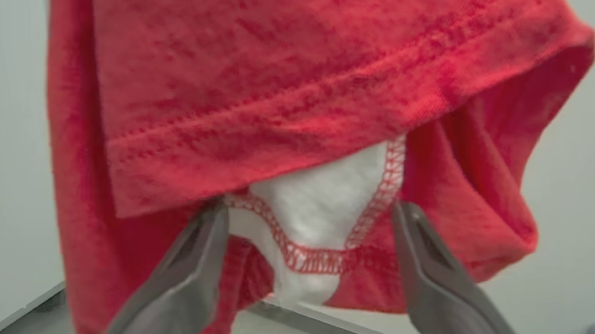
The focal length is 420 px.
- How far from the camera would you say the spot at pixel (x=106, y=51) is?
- About 3.7 in
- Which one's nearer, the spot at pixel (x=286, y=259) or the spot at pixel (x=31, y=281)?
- The spot at pixel (x=286, y=259)
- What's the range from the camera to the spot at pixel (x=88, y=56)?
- About 4.0 in
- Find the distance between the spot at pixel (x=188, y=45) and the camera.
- About 3.7 in
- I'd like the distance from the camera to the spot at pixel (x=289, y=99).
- About 3.8 in
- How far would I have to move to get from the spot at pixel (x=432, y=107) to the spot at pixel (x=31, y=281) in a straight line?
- About 33.2 in
